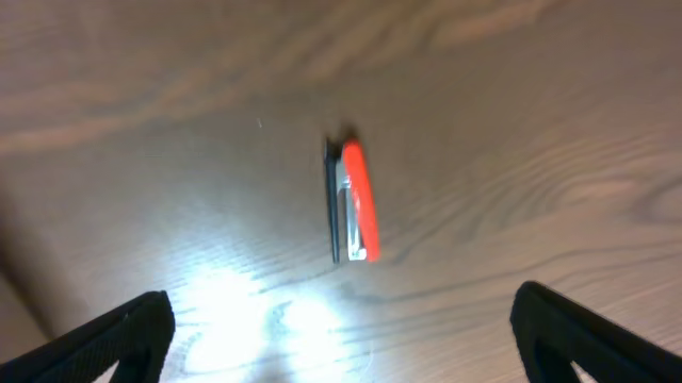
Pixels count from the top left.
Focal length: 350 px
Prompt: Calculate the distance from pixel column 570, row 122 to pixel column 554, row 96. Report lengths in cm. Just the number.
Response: 3.2

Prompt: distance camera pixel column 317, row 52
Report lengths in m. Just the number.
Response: 0.275

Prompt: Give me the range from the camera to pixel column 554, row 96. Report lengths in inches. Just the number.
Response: 12.4

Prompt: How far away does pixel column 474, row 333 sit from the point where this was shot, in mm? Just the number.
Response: 359

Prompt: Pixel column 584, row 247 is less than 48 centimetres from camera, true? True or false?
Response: true

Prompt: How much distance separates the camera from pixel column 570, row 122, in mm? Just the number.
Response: 323

